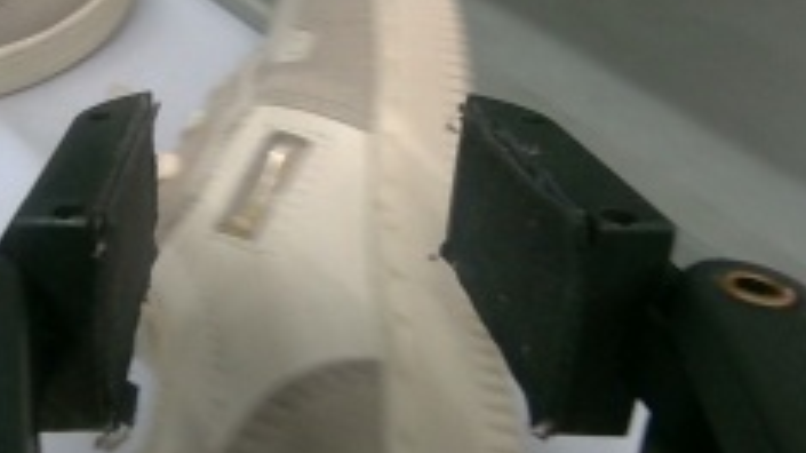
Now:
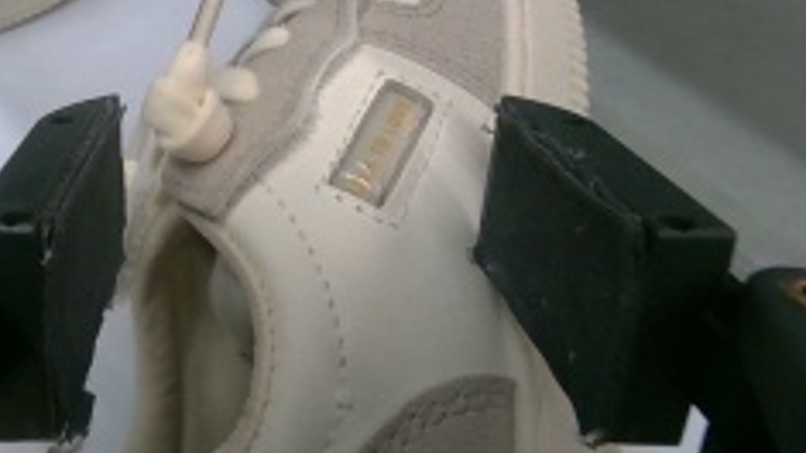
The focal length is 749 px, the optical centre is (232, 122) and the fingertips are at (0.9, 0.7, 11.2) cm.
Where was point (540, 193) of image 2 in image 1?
[498, 190]
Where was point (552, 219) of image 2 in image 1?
[509, 215]
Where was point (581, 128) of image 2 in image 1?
[539, 126]
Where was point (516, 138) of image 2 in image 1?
[478, 137]
